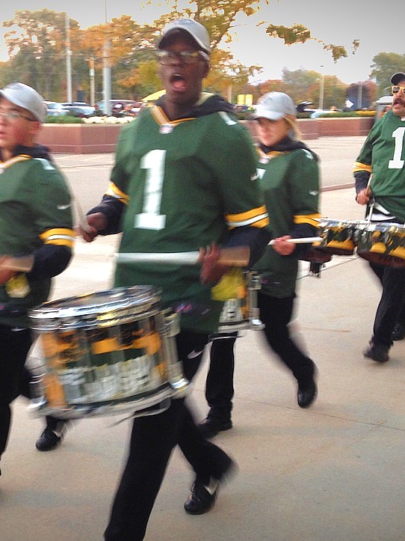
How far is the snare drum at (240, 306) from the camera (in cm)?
443.0
